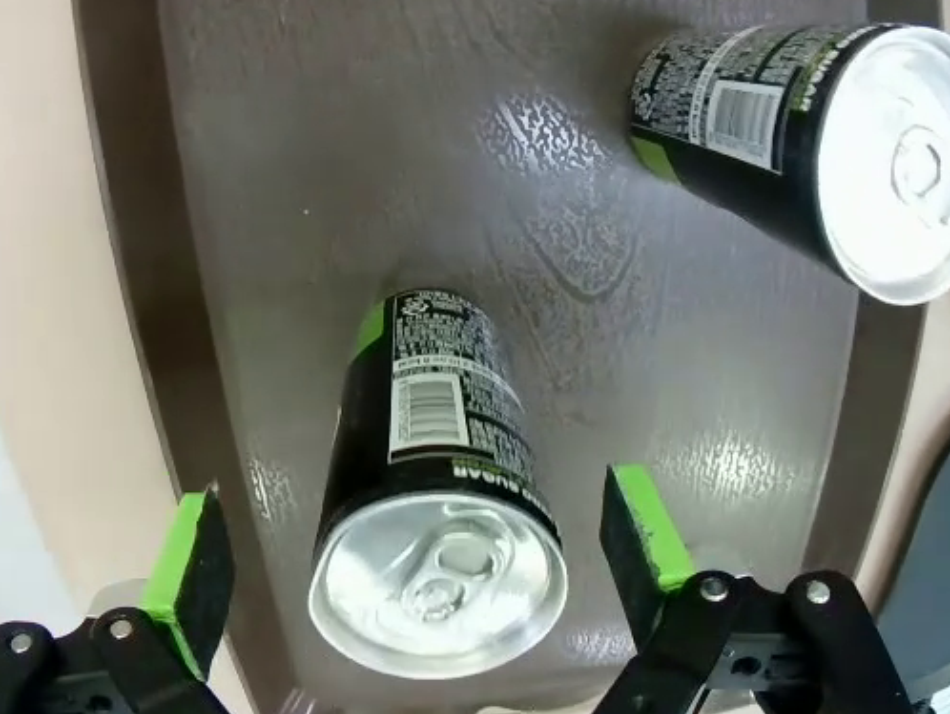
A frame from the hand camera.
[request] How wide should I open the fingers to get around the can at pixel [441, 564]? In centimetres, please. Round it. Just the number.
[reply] 4
